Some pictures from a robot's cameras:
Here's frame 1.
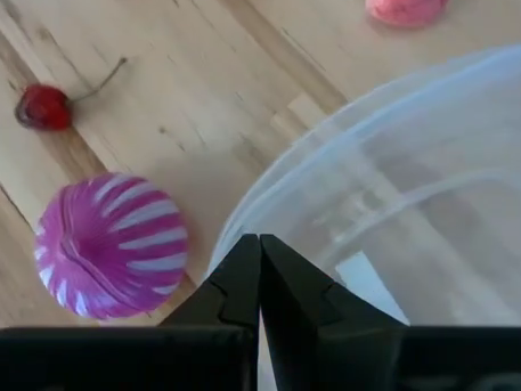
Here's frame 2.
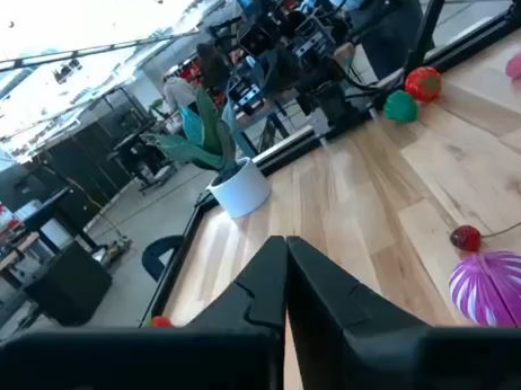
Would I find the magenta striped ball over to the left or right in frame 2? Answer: right
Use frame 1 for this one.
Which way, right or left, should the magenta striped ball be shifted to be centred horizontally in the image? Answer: right
